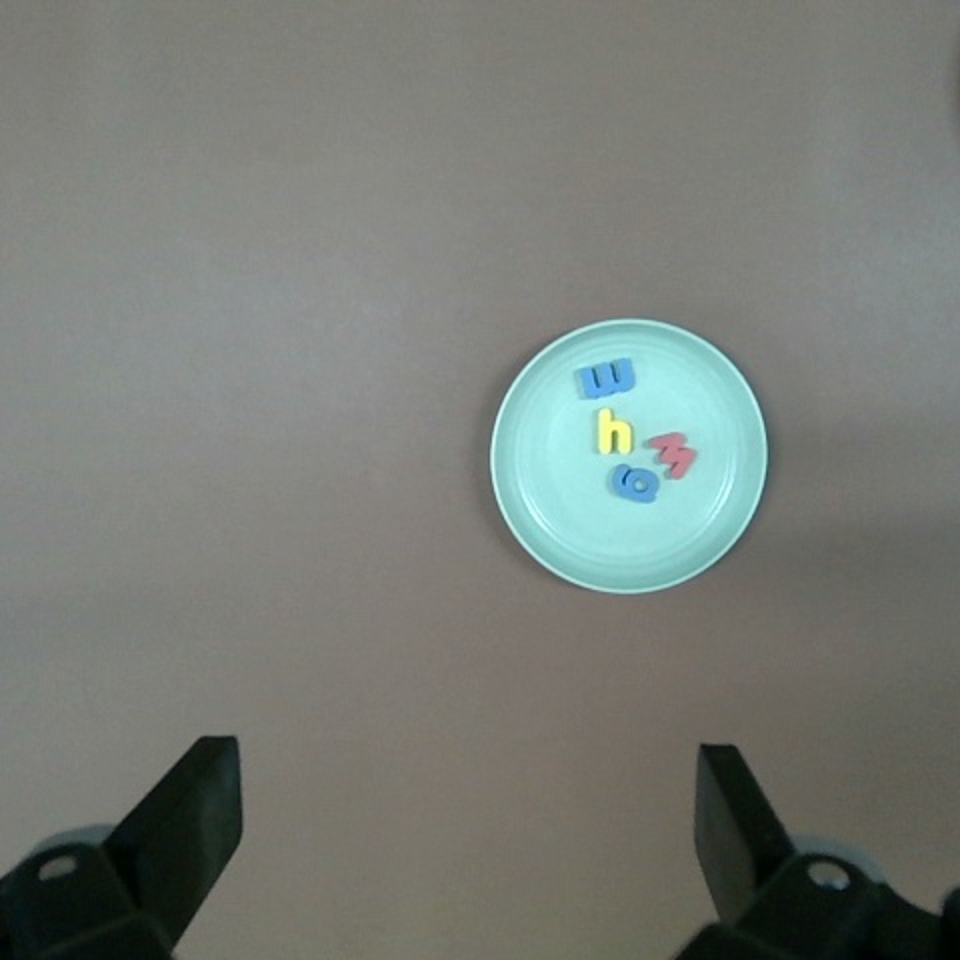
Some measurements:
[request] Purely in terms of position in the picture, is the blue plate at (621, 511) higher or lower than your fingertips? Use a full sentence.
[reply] The blue plate at (621, 511) is higher in the picture.
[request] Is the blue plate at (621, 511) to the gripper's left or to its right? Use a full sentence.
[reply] To reach the blue plate, the hand has to go right.
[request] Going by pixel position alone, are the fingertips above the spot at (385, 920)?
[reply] Yes.
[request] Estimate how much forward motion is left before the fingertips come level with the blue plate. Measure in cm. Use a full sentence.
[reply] Looking down the gripper's axis, the fingertips are behind the blue plate by 42.7 cm.
